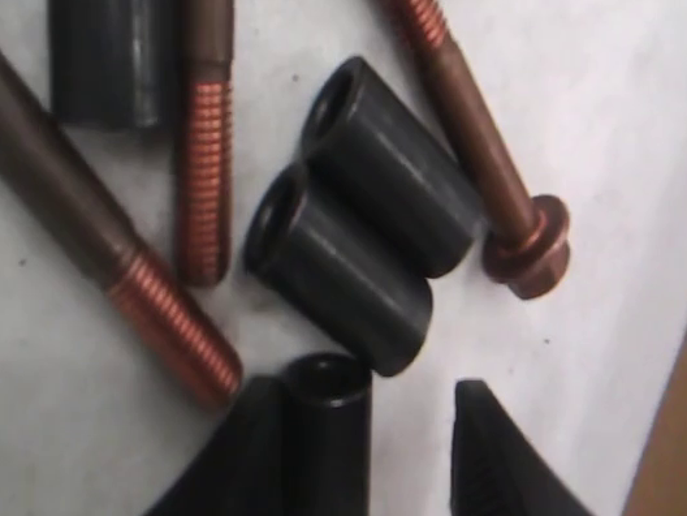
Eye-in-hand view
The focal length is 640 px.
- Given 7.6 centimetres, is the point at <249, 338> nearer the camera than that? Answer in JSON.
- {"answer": false}
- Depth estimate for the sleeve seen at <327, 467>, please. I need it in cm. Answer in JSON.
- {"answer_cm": 11.5}
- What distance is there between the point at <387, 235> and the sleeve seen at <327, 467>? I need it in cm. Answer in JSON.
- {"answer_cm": 4.1}
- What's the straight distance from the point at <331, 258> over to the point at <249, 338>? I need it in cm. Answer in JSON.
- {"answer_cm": 2.7}
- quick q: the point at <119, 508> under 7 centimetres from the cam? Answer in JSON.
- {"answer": false}
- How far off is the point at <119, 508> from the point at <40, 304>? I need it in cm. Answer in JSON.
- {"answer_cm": 4.3}
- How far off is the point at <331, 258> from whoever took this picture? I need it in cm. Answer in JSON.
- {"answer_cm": 10.5}
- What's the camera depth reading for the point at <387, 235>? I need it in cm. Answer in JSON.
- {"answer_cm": 11.4}
